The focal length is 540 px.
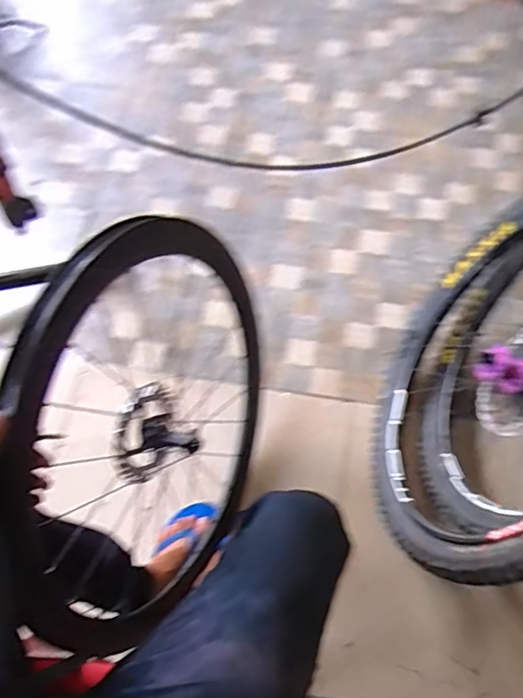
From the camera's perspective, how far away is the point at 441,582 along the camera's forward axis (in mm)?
946

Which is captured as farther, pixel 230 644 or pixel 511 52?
pixel 511 52

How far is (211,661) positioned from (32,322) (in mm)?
373

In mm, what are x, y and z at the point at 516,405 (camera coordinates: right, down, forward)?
(436, 98, 865)

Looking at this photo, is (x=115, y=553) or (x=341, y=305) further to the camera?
(x=341, y=305)

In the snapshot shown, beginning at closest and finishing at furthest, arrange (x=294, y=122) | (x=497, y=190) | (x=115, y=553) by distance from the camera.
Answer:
1. (x=115, y=553)
2. (x=497, y=190)
3. (x=294, y=122)

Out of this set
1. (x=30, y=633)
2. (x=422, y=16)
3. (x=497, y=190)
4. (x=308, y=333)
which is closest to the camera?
(x=30, y=633)

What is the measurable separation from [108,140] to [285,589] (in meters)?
1.262

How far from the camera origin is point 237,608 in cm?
51.2

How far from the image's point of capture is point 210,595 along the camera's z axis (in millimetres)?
534

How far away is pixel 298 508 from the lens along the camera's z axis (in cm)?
58.3

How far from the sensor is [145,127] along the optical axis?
5.198ft

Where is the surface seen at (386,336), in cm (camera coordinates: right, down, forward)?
(29.5, -1.9, 123.6)

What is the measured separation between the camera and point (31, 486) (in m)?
0.597

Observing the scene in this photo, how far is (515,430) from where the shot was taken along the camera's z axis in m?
0.826

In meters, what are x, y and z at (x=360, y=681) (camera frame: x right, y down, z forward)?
(0.184, 0.618, 0.905)

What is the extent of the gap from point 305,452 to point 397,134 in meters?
0.949

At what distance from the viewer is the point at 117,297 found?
1313 mm

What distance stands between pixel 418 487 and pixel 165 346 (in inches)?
24.44

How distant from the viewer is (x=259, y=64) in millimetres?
1645

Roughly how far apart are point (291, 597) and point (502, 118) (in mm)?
1481

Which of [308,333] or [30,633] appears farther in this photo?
[308,333]

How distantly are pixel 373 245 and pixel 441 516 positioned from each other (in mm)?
712
